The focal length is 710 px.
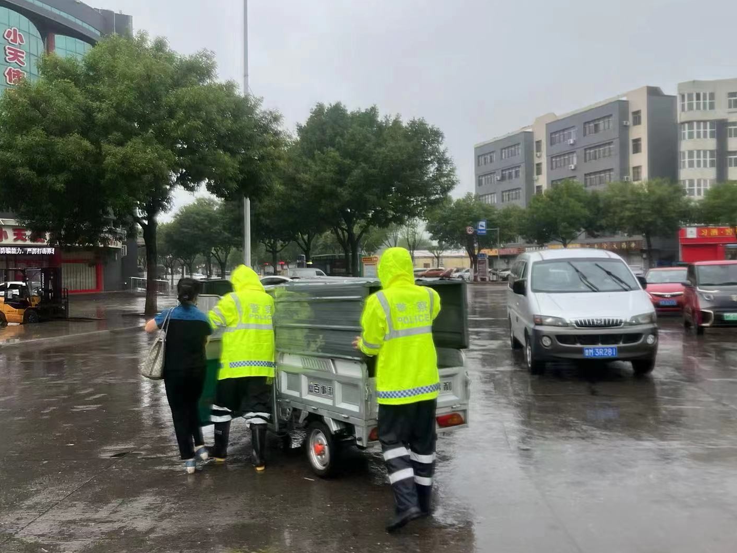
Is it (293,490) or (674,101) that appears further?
(674,101)

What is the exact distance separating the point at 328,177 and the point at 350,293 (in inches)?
1114

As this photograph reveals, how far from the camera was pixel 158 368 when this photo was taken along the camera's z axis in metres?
5.95

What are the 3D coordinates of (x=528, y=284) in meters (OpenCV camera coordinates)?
(2.41, 0.12, 10.64)

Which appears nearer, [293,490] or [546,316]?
[293,490]

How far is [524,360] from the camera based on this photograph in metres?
11.5

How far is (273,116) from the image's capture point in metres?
25.1

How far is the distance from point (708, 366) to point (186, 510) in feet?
28.1

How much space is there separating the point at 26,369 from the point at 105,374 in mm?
2080

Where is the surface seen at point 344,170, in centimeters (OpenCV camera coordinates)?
(-114, -500, 3366)

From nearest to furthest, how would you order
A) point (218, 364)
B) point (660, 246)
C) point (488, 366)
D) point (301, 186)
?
point (218, 364) < point (488, 366) < point (301, 186) < point (660, 246)

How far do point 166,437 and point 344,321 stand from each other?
2.92m

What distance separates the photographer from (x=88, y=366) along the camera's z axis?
13.4 metres

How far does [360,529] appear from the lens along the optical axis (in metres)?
4.58

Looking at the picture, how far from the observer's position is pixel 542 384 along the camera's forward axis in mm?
9473

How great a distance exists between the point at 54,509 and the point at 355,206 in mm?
29524

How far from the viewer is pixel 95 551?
173 inches

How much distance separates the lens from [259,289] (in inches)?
242

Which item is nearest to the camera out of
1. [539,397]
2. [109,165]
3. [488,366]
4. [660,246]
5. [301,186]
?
[539,397]

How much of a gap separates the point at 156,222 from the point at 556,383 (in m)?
19.5

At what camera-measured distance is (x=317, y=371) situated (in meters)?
5.80

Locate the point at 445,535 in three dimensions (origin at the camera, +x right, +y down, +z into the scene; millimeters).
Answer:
(477, 1604, 4426)
